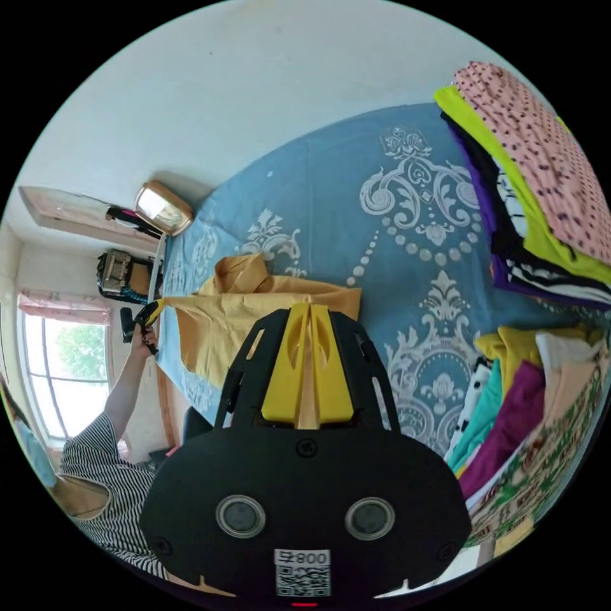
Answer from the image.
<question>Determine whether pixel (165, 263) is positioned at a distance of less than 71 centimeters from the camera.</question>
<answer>No.</answer>
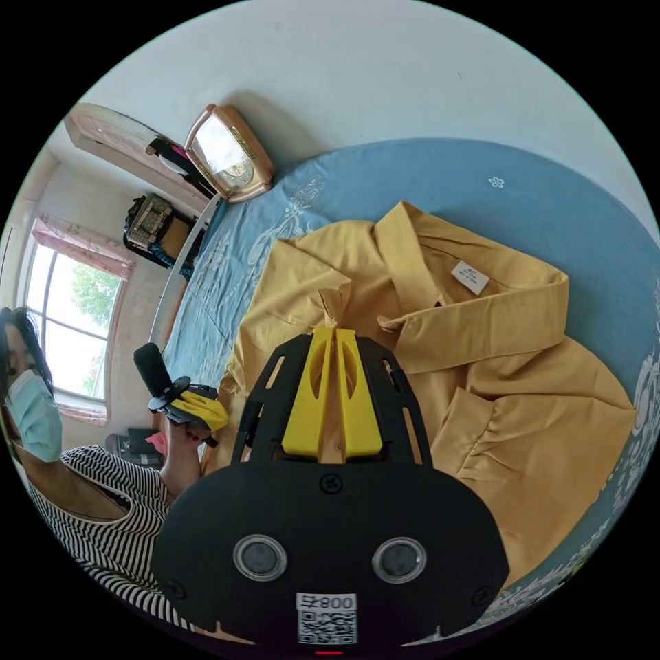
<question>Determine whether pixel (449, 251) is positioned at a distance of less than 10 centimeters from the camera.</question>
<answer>No.</answer>
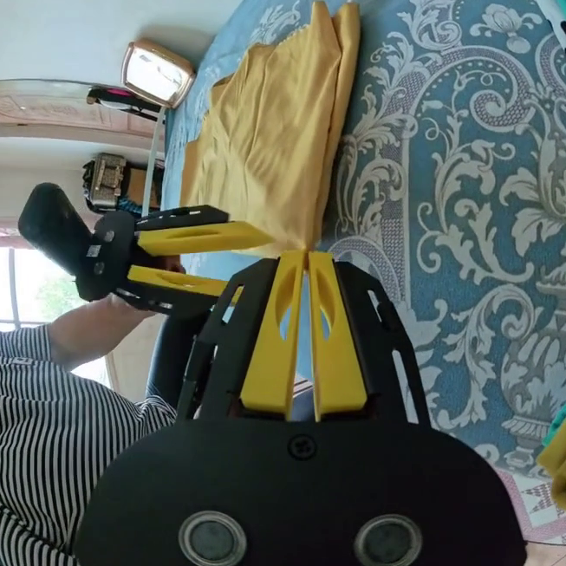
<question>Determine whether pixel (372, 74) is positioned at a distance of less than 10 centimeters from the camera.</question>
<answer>No.</answer>
